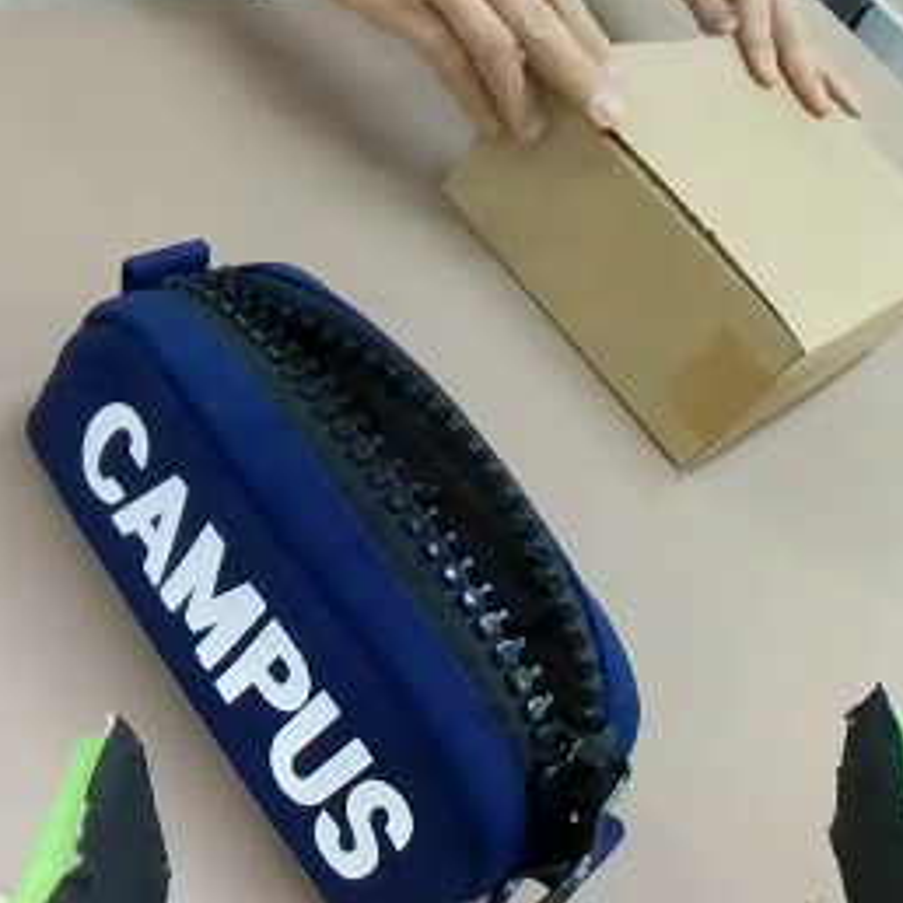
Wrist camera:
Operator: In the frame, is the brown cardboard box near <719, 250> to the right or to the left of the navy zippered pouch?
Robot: right
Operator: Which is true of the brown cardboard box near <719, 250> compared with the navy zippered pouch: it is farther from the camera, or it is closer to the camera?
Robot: farther
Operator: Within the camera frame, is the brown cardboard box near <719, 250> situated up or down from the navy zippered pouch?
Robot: up
